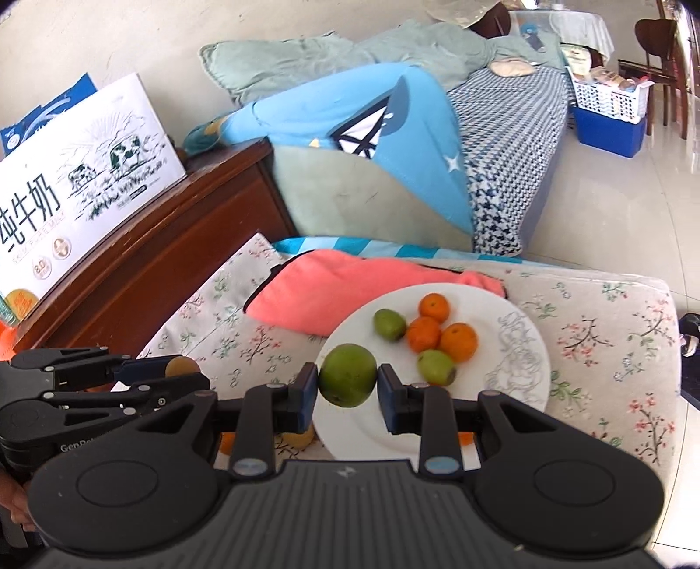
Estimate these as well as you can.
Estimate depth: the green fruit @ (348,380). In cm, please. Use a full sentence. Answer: The camera sees the green fruit @ (348,380) at a depth of 13.4 centimeters.
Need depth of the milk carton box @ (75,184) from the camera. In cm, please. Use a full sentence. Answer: The distance from the camera to the milk carton box @ (75,184) is 31.5 centimeters.
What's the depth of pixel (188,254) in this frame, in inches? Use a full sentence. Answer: From where the picture was taken, pixel (188,254) is about 17.1 inches away.
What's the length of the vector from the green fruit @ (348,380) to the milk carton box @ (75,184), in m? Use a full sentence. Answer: The segment joining the green fruit @ (348,380) and the milk carton box @ (75,184) has a length of 0.457 meters.
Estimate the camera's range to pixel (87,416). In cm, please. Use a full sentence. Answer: Looking through the camera, pixel (87,416) is about 11.6 centimeters away.
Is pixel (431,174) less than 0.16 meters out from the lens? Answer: no
